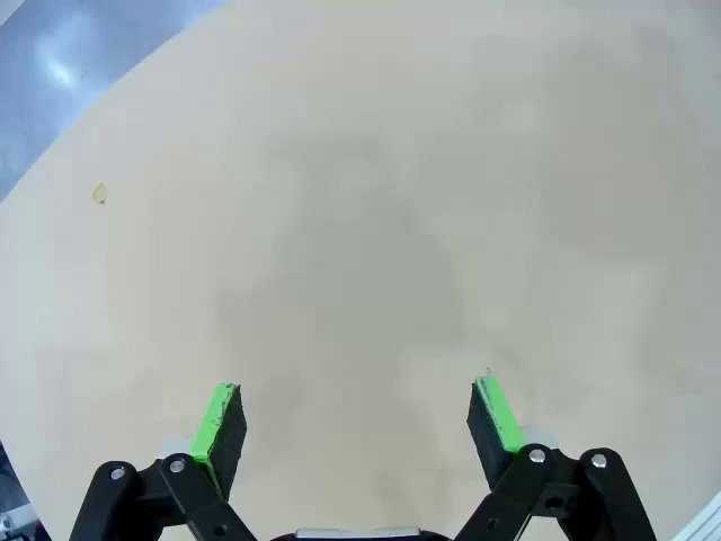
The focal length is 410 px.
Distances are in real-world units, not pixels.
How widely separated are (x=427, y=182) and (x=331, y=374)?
0.458 feet

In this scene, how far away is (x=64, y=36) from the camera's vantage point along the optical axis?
1461mm

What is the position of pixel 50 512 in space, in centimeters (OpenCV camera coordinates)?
(-29.9, 22.7, 26.3)

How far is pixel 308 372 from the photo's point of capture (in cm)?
25.5

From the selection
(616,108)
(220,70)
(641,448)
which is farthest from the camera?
(220,70)

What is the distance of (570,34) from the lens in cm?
26.6

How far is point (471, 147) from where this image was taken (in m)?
0.26

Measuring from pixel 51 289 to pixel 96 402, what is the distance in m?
0.11

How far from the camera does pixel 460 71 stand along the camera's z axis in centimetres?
27.0

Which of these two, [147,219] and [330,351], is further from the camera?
[147,219]

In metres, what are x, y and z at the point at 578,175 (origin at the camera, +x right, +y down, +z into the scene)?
(0.153, -0.071, 0.252)

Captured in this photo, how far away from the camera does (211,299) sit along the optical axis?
0.878ft

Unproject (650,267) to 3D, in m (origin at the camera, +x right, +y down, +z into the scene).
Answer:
(0.207, -0.007, 0.240)

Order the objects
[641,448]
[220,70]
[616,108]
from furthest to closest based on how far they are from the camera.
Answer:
[220,70]
[616,108]
[641,448]

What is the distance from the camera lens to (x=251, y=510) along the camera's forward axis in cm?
24.8

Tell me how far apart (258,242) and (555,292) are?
7.87 inches

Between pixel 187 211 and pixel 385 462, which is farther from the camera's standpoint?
pixel 187 211

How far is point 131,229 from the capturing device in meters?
0.28

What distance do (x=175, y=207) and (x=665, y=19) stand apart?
0.48 m

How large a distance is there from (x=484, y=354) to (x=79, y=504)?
0.36 m

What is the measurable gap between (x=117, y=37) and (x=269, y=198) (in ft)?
6.08

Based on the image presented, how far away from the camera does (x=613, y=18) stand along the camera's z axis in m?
0.26

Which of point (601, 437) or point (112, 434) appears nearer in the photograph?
point (601, 437)
